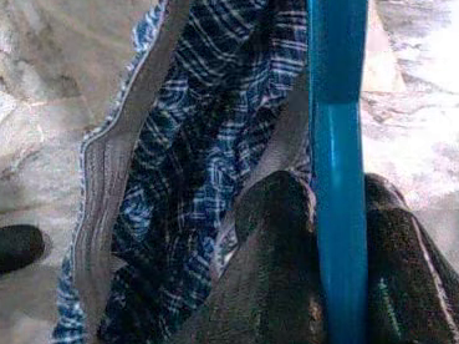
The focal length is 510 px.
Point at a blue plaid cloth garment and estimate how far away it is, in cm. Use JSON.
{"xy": [182, 135], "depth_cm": 18.8}
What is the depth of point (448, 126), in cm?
115.2
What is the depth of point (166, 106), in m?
0.178
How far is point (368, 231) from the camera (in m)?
0.073
